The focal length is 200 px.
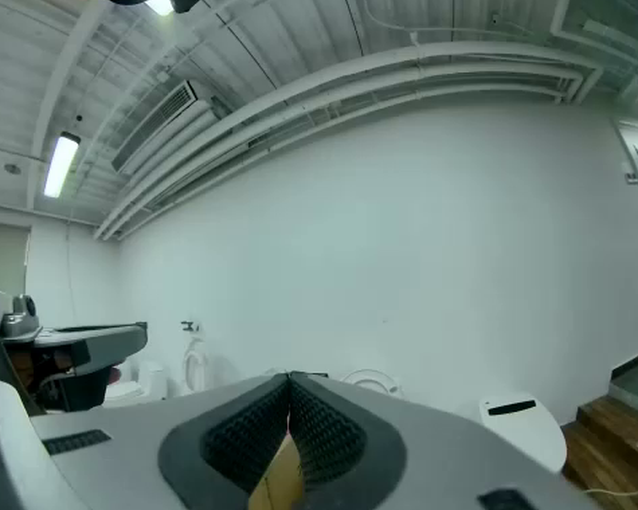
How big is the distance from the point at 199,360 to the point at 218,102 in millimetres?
2122

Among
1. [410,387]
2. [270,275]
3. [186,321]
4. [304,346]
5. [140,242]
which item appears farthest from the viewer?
[140,242]

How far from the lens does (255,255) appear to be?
1.594 meters

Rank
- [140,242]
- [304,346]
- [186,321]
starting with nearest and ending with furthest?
[304,346] → [186,321] → [140,242]

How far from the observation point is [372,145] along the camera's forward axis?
1466 mm

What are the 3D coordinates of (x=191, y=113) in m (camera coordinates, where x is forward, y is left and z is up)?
(1.201, 0.935, 1.113)

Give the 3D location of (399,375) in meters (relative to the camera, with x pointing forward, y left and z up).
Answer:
(1.115, -0.516, -0.730)

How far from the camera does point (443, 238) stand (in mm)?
1201

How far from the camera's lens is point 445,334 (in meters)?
1.090

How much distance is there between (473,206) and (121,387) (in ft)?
11.182

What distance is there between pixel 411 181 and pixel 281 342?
4.799 ft

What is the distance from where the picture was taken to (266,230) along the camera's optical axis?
1610 millimetres

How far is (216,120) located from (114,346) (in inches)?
69.52

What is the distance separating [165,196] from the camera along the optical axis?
2048 millimetres

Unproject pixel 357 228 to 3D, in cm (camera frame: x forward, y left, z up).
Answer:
(138.3, -26.6, 17.8)

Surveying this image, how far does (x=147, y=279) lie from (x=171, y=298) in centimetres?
68.5

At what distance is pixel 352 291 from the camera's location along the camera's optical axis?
1.312 m

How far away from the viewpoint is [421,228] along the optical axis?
1.254 metres

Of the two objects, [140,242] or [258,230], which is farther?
[140,242]

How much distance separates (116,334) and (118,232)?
4.041 meters

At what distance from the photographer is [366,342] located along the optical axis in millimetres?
1219

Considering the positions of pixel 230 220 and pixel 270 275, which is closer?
pixel 270 275

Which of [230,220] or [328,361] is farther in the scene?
[230,220]
